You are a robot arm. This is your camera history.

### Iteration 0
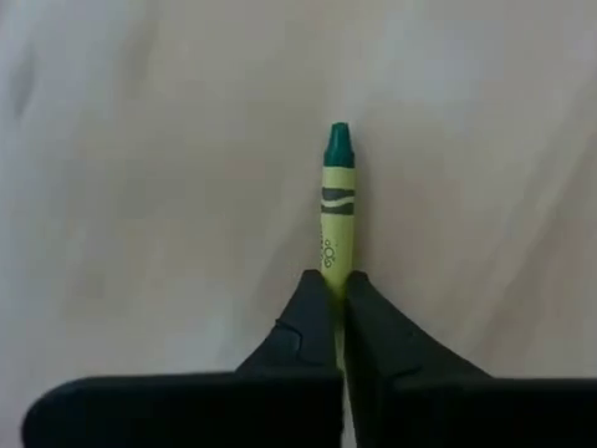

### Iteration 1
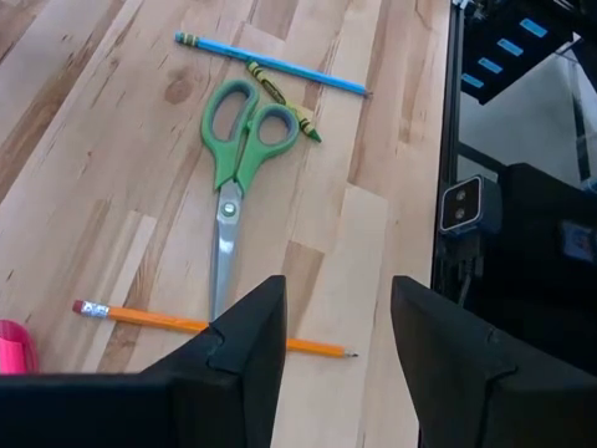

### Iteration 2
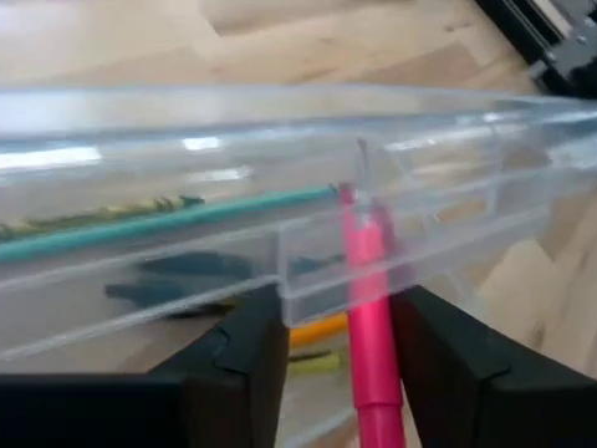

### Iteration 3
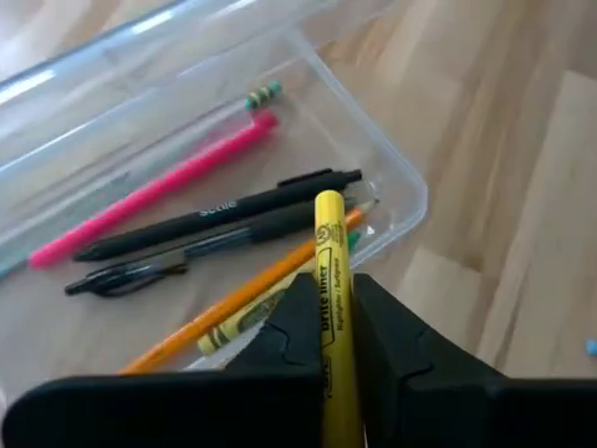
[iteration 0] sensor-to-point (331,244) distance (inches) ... 4
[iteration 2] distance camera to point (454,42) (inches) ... 15
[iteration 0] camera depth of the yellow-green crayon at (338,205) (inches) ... 4
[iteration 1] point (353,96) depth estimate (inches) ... 15
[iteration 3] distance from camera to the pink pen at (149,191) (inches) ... 8
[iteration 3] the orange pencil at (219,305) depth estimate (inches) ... 7
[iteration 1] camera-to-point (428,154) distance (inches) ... 16
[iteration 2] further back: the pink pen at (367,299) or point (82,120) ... point (82,120)
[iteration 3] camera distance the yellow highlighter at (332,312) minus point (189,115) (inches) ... -6
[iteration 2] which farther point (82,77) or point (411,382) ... point (82,77)
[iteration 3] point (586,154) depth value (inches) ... 9
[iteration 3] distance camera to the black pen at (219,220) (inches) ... 8
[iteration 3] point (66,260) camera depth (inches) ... 8
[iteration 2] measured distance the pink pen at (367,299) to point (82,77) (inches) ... 7
